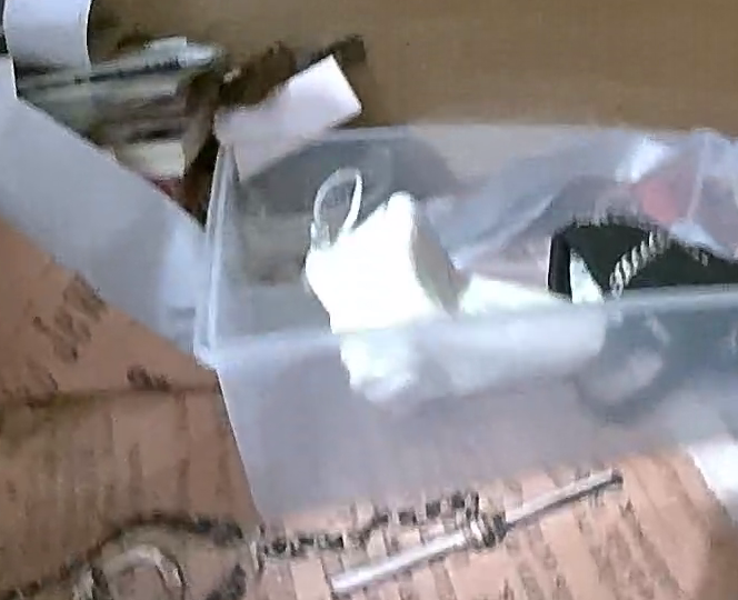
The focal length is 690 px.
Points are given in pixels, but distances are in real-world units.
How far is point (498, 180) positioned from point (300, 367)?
0.20 meters

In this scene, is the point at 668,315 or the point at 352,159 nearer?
the point at 668,315

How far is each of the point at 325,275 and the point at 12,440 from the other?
0.496 feet

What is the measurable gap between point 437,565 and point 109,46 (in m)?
0.29

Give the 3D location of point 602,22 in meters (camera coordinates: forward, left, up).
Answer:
(0.395, -0.137, 0.183)

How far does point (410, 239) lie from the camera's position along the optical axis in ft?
0.77

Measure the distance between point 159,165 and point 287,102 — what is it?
0.07 meters

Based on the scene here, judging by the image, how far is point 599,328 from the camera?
18.9cm

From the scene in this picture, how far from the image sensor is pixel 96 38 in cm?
30.6

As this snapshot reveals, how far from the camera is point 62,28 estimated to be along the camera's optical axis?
252 millimetres

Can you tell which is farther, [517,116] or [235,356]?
[517,116]

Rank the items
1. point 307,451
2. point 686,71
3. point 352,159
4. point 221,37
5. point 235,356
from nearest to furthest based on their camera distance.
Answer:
point 235,356 → point 307,451 → point 352,159 → point 221,37 → point 686,71

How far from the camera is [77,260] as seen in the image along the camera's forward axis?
0.27 metres

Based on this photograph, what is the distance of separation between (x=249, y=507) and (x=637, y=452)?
0.14m

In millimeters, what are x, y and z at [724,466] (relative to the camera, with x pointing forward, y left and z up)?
(219, -128, -58)

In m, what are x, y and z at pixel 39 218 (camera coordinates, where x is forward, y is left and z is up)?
(0.264, 0.139, 0.039)

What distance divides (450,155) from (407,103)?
106mm

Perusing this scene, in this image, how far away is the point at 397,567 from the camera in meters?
0.20

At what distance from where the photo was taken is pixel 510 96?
16.45 inches

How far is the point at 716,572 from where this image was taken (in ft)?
0.59

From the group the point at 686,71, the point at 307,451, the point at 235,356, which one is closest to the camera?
the point at 235,356

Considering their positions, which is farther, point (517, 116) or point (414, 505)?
point (517, 116)

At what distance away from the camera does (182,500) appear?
0.23m
